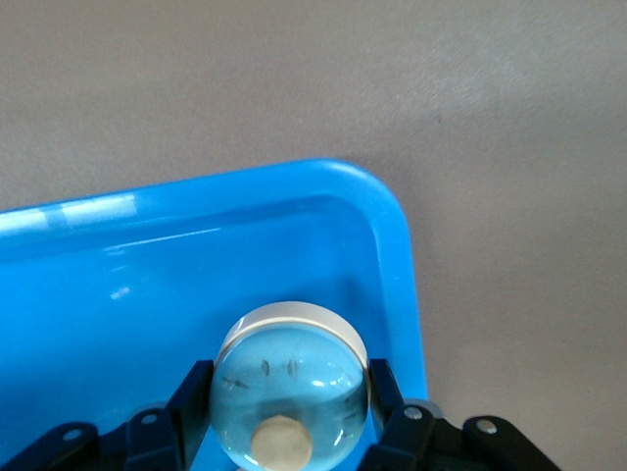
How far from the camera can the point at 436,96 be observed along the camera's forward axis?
172 mm

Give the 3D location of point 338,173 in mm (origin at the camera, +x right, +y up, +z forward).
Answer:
(9, 24, 145)

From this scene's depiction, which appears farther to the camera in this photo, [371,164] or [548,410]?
[548,410]

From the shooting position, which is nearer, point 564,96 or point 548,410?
point 564,96

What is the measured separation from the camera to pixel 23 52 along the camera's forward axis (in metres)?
0.16

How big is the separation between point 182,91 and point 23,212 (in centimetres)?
7.9

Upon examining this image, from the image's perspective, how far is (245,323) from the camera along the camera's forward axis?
5.83 inches

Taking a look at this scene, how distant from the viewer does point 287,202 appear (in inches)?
5.97

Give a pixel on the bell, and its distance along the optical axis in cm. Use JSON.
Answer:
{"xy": [291, 377], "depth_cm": 13.0}

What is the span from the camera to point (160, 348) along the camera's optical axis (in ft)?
0.61

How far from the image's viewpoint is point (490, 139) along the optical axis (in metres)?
0.18

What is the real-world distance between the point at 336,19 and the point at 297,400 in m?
0.15

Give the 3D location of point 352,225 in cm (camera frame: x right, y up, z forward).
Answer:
(1.6, 0.5, 16.6)

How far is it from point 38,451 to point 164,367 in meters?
0.09

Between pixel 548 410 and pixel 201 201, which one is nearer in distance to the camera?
pixel 201 201

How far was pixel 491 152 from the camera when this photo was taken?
178 millimetres

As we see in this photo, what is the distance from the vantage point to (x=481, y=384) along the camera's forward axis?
0.20 metres

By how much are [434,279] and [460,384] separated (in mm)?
61
